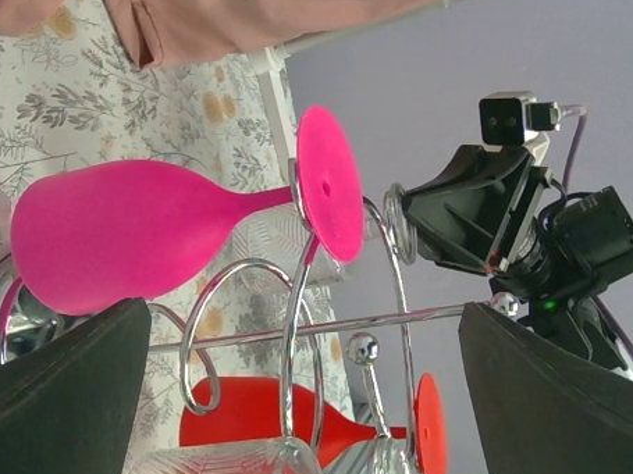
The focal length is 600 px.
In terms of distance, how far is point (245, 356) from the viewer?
65.4 cm

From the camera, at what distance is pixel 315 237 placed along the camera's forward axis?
27.1 centimetres

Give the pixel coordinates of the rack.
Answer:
[390,319]

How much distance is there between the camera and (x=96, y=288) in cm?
30.7

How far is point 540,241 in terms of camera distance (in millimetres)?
493

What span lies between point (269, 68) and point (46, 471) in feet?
2.464

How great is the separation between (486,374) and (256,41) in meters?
0.585

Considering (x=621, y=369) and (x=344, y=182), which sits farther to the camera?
(x=621, y=369)

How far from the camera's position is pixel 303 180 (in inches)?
9.93

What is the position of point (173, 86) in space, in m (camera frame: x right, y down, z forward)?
(-0.146, -0.154, 0.609)

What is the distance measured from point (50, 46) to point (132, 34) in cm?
10.1

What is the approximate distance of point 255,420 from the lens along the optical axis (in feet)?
1.335

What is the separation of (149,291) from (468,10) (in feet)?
2.418

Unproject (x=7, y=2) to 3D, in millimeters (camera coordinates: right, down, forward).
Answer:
(-207, -158, 397)

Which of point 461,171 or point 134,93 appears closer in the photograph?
point 461,171

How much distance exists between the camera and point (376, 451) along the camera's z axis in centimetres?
25.4

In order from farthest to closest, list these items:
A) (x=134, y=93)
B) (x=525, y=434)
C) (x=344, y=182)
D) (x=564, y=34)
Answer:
(x=564, y=34)
(x=134, y=93)
(x=344, y=182)
(x=525, y=434)

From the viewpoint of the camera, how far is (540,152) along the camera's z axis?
482 mm
